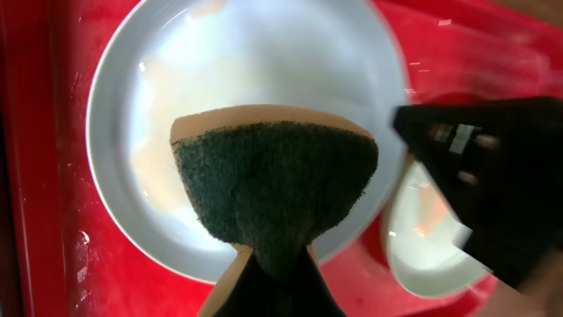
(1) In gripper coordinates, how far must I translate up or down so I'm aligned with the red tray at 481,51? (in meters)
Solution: You'd move 0.050 m up.
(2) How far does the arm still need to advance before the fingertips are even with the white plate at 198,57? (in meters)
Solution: 0.090 m.
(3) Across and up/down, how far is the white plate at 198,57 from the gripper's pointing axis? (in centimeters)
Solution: You'd move 4.4 cm left and 5.4 cm up.
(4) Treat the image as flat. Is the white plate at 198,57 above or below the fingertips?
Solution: The white plate at 198,57 appears above the fingertips in the image.
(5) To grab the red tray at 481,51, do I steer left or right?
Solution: Looks like right.
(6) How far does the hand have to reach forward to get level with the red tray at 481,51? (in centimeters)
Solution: That'd be 16.7 cm.
